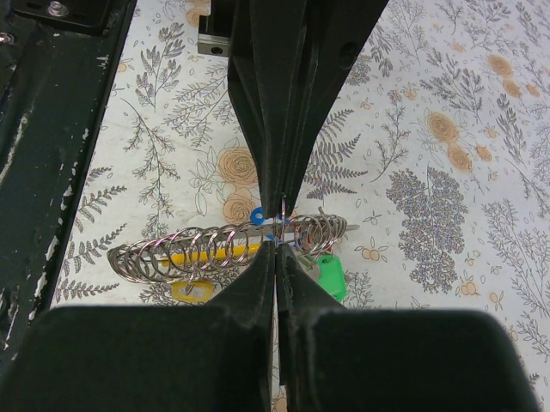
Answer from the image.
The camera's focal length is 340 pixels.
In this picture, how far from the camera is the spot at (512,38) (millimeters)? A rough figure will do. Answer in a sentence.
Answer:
Seen from the camera, the spot at (512,38) lies at a depth of 493mm.
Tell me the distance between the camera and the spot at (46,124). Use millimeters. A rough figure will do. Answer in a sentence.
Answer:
In camera coordinates, the spot at (46,124) has a depth of 250mm.
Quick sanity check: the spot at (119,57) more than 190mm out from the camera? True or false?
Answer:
True.
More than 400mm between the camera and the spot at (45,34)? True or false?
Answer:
False.
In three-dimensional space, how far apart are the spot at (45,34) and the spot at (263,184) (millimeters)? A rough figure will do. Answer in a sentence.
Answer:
In the real scene, the spot at (45,34) and the spot at (263,184) are separated by 260mm, point to point.
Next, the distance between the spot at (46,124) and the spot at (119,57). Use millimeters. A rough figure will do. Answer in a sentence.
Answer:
The direct distance between the spot at (46,124) and the spot at (119,57) works out to 88mm.
